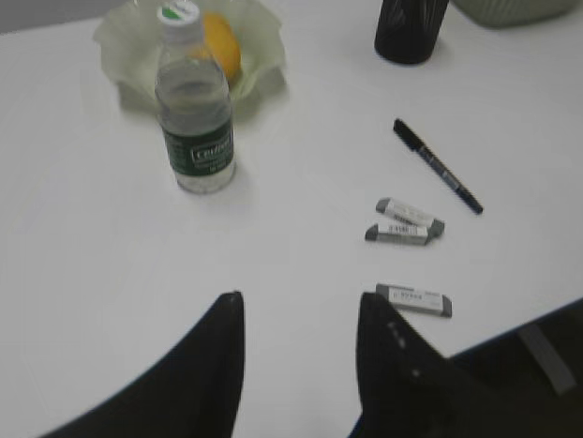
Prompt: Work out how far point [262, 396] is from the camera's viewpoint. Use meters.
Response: 0.342 meters.

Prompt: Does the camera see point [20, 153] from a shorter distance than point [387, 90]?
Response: Yes.

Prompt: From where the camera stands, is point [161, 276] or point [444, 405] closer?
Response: Point [444, 405].

